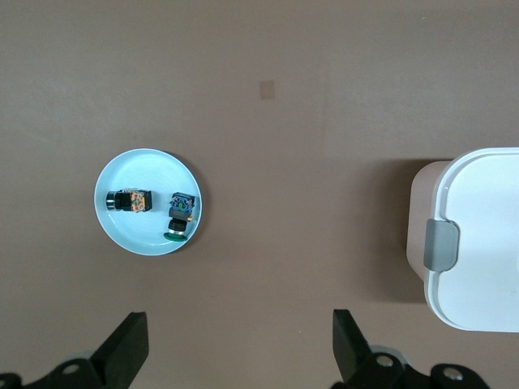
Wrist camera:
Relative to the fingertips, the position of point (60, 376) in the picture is lower.
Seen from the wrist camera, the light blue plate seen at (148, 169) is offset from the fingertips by 0.183 meters left.
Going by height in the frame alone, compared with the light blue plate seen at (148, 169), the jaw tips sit lower.
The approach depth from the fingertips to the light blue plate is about 0.378 meters.
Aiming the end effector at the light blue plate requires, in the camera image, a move up.
